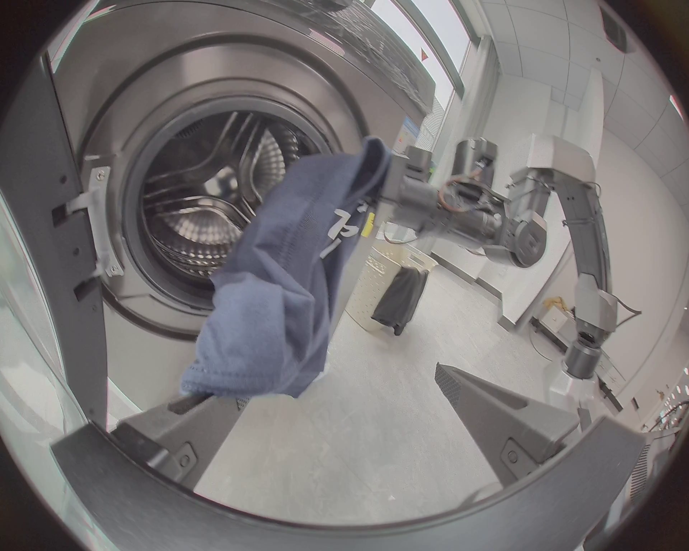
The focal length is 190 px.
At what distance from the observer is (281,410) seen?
41.6 centimetres

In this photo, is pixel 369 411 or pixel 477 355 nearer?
pixel 369 411

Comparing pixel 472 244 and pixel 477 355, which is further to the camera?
pixel 477 355

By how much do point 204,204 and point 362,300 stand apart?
0.653 m

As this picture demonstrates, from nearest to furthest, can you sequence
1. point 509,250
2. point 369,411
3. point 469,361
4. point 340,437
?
point 509,250 → point 340,437 → point 369,411 → point 469,361

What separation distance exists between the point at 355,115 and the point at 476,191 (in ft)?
0.658

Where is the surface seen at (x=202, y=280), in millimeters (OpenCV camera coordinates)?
(-256, 13, 286)

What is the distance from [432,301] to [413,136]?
1197 mm

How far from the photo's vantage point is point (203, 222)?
41.7cm

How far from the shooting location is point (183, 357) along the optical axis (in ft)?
0.847

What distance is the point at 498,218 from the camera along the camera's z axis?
167 mm

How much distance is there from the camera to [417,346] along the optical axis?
81.5 centimetres

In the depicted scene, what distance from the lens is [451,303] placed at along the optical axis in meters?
1.371

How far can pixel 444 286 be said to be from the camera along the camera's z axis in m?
1.663

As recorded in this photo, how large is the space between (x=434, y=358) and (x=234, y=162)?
104.4 cm

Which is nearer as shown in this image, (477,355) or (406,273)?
(406,273)

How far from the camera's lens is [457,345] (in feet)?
3.007

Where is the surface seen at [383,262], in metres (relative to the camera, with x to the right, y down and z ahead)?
(0.142, -0.040, 0.672)

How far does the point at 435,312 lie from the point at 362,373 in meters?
0.785

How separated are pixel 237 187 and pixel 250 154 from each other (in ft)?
0.300

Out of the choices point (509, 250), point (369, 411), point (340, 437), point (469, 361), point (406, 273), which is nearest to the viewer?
point (509, 250)

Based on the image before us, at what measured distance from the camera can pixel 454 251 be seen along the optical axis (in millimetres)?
2178

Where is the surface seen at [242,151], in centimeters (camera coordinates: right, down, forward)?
(-24.9, -29.9, 37.2)
